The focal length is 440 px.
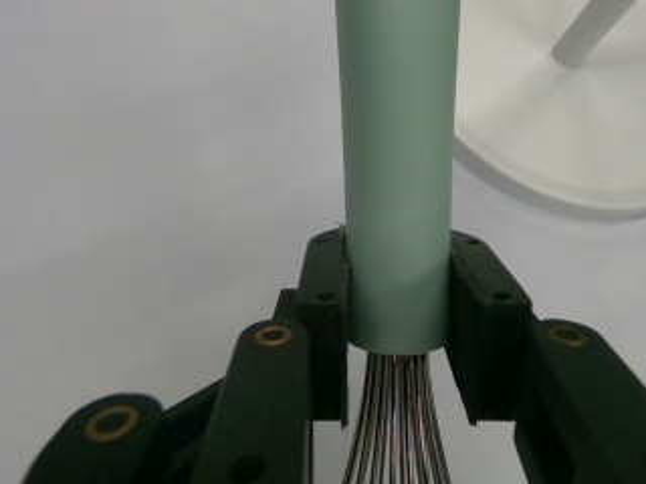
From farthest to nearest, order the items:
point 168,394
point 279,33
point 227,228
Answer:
point 279,33 → point 227,228 → point 168,394

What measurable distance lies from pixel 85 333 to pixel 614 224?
258 mm

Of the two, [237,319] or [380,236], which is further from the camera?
[237,319]

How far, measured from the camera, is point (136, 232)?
0.19 meters

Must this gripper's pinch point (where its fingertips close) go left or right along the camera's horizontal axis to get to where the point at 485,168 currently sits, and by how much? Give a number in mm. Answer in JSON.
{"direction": "right", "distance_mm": 68}

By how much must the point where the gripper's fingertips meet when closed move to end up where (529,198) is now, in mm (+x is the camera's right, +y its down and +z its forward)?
(91, -30, 108)

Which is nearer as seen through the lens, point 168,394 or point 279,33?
point 168,394

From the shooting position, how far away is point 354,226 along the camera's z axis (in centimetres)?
8.9

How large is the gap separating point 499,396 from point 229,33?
23.3 centimetres

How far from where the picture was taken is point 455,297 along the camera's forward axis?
88 millimetres

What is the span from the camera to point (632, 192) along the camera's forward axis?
225mm

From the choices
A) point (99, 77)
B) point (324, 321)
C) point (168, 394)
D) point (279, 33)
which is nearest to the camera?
point (324, 321)

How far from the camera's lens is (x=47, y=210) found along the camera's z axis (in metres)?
0.19

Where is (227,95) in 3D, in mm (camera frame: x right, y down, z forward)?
(-48, -74, 225)

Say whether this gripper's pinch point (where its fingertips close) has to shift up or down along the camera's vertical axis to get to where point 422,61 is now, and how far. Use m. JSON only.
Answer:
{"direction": "up", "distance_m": 0.040}

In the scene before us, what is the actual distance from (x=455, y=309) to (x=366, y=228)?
0.081 feet

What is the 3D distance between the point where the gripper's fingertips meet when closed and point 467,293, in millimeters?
33

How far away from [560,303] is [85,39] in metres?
0.27

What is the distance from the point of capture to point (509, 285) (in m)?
0.08

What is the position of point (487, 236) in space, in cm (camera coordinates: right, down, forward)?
(8.2, -0.3, 21.3)

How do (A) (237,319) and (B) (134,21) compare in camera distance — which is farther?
(B) (134,21)

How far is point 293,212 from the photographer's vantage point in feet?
0.67

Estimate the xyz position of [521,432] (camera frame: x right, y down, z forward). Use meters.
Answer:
(0.034, 0.033, 0.073)

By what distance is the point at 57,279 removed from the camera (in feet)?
0.60

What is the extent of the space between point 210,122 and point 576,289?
198 millimetres

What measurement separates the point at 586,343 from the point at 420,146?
0.04 metres

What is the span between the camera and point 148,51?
230 mm
